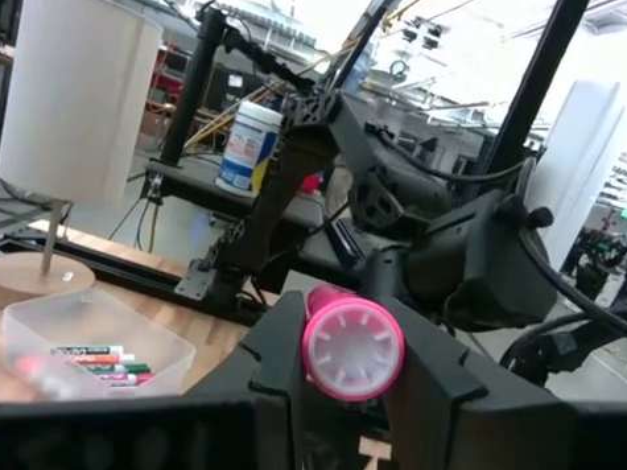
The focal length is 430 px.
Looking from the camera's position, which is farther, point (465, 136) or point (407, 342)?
point (465, 136)

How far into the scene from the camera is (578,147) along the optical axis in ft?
11.521

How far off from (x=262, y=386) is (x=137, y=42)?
55.2cm

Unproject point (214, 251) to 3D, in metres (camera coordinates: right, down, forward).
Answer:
(-0.169, 0.028, 0.728)

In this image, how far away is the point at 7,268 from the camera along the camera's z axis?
58.4 centimetres

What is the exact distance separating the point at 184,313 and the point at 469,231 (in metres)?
0.562

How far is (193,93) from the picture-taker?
1.032 metres

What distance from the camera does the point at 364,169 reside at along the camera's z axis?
0.331 metres

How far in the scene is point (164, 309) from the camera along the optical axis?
69.0 cm

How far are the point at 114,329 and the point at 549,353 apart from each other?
2.376 feet

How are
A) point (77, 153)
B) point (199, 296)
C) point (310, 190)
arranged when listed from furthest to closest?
point (310, 190), point (199, 296), point (77, 153)

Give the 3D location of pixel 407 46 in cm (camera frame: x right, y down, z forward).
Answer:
(107.0, -215.1, 490.3)

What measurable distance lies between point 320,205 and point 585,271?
186.90 inches

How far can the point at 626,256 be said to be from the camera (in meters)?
4.709

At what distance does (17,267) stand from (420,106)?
16.115 feet

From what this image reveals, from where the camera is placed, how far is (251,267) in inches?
28.22

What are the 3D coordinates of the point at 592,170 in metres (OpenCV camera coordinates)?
(2.295, -0.527, 3.531)

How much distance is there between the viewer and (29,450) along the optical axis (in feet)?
0.118

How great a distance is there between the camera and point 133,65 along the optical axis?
51.5cm

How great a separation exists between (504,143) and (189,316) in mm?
583

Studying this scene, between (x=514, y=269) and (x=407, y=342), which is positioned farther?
(x=514, y=269)

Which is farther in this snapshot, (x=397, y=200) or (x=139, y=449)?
(x=397, y=200)

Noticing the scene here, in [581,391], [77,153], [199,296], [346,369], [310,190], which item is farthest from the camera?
[581,391]
